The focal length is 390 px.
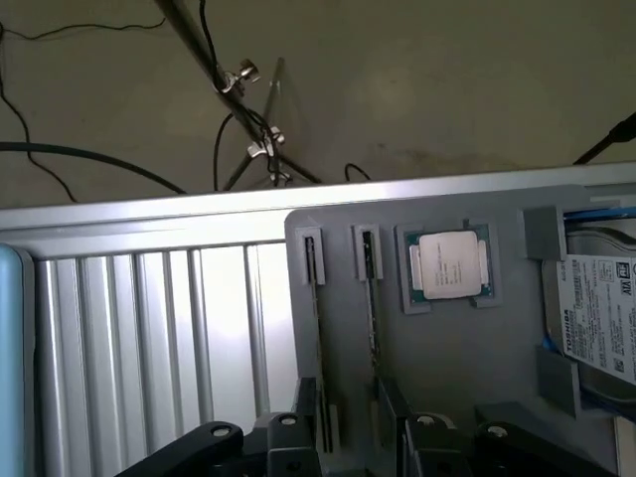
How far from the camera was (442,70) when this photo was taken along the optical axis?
113.2 centimetres

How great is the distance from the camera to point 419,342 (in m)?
0.26

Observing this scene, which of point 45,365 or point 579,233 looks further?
point 45,365

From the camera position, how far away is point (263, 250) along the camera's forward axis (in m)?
0.27

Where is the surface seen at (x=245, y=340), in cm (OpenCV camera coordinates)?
(-5.0, 6.8, 27.4)

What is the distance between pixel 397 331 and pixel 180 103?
1.08 m

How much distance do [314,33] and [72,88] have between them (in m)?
0.72

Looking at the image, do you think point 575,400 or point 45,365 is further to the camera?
point 45,365

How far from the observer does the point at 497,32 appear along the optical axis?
1.14 meters

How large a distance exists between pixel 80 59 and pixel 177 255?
1176 mm

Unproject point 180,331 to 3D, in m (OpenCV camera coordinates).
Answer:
(-0.096, 0.062, 0.274)

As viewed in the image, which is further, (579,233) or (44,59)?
(44,59)

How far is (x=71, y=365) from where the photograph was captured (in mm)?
272

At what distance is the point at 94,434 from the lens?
0.27m

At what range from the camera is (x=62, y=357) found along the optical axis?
0.891ft

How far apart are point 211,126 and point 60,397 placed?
0.96 meters

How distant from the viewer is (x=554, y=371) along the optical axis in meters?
0.24
